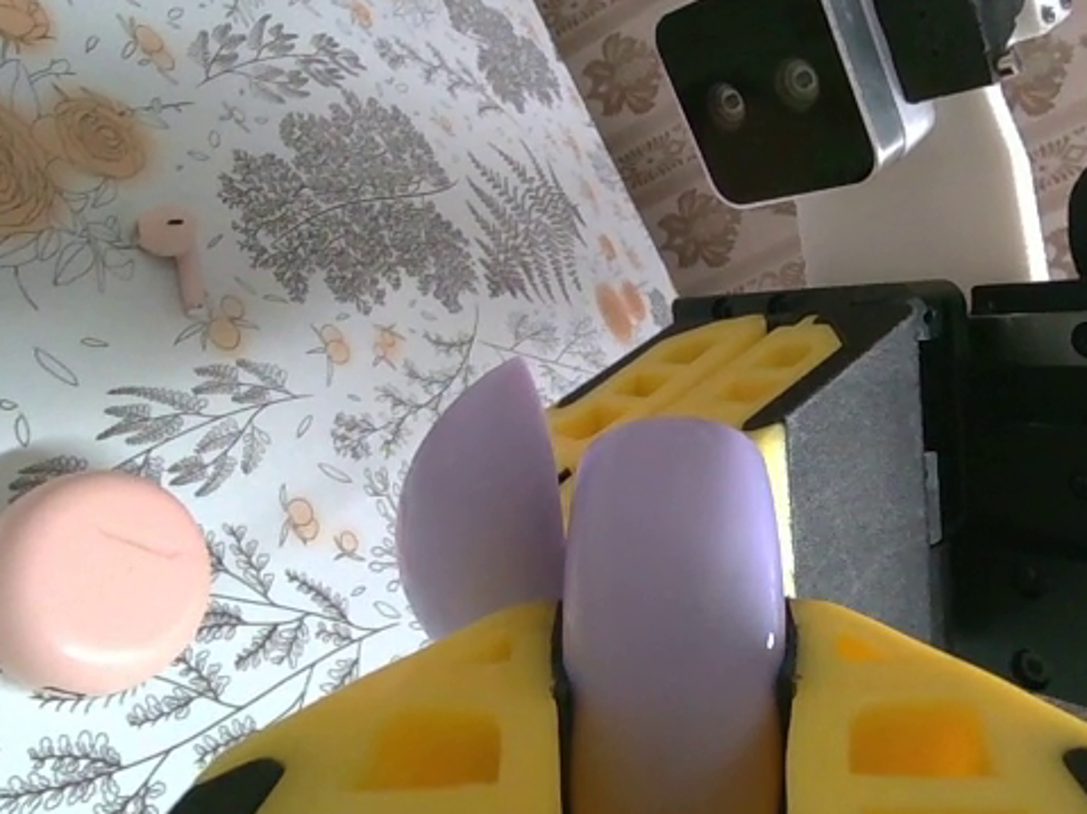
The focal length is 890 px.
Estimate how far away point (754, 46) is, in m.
0.159
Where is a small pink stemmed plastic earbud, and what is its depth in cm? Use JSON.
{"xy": [164, 230], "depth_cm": 25.7}
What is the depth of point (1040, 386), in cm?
15.0
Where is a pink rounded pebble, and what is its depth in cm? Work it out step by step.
Position in the image: (89, 586)
Endpoints: (89, 475), (89, 694)
Apparent span = 694 - 475 = 219 px
Real span ≈ 4.7 cm
Depth = focal length × real span / apparent span = 890 × 4.7 / 219 = 19.1 cm
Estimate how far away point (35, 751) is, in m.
0.183
